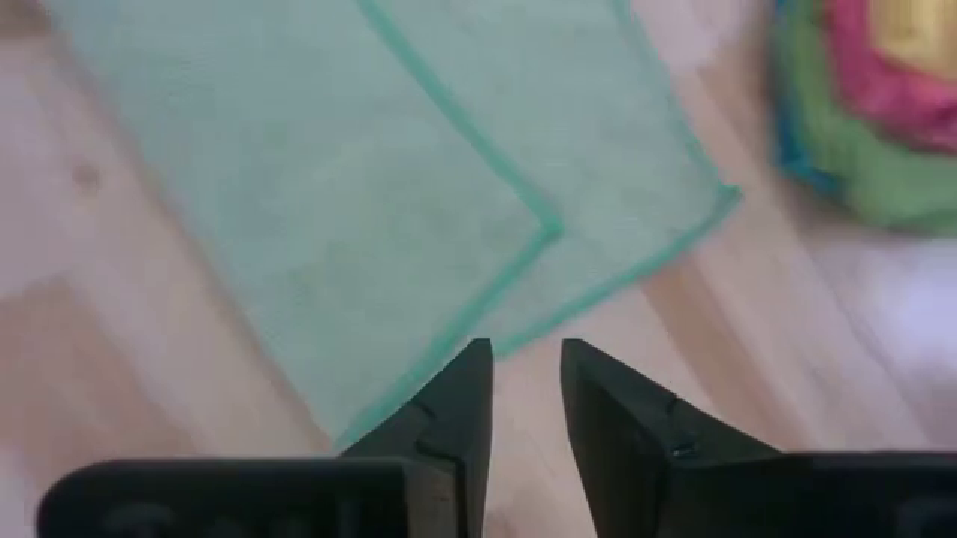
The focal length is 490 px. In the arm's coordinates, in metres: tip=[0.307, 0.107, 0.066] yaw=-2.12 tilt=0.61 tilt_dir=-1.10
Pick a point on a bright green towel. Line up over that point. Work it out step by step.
Bright green towel: pixel (899, 180)
Going straight down, the gripper lands at: (433, 350)
Offset right in the image ~ 0.232 m
Offset up in the image ~ 0.085 m
Image right, in the arm's axes = (cos(yaw), sin(yaw)) = (cos(-2.12), sin(-2.12)) = (-0.522, -0.853)
Image up, in the arm's axes = (-sin(yaw), cos(yaw)) = (0.853, -0.522)
Move = offset right * image right + offset up * image up = 0.232 * (-0.522, -0.853) + 0.085 * (0.853, -0.522) = (-0.049, -0.242) m
Goal = tip + move = (0.307, 0.107) + (-0.049, -0.242) = (0.258, -0.135) m
Distance to move = sqrt((-0.049)**2 + (-0.242)**2) = 0.247 m
Lined up to begin with (within 0.02 m)? 0.247 >= 0.02, so no
